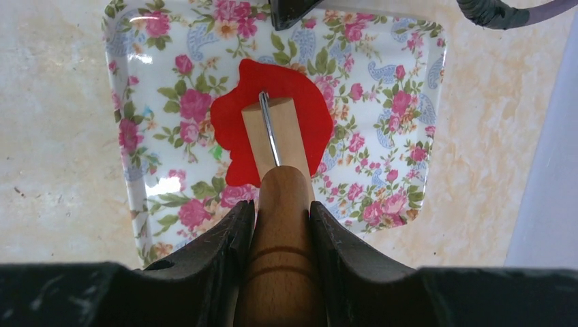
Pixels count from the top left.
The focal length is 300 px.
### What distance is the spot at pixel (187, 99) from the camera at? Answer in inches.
Close to 8.9 in.

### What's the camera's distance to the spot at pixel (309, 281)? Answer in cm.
The depth is 9.4 cm.

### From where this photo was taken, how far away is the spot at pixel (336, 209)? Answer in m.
Maybe 0.312 m.

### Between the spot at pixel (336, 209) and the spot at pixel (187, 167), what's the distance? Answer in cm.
About 15.8 cm, straight-line.

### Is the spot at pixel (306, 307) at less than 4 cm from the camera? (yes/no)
No.

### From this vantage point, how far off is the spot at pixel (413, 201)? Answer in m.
I'd say 0.349 m.

